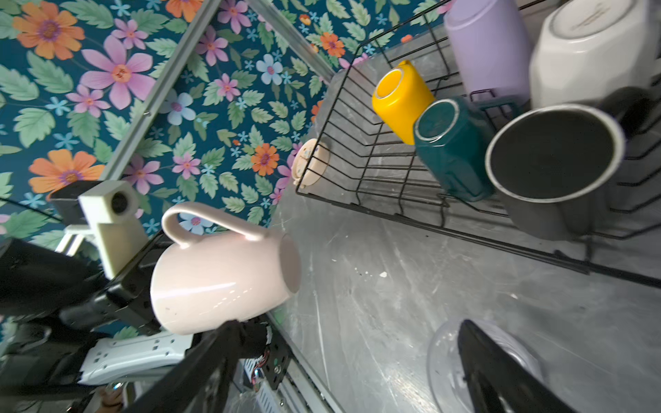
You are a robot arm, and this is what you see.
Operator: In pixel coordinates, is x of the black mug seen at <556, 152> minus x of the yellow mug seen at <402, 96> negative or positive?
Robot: Positive
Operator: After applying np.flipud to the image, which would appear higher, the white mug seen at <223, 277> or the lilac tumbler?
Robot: The white mug
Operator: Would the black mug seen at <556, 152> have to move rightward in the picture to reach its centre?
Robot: No
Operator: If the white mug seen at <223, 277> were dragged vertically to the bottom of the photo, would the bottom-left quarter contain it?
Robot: Yes
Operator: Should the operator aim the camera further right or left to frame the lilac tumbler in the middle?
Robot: Right
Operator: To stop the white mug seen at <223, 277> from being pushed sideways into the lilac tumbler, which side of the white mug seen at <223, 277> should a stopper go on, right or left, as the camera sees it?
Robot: Right
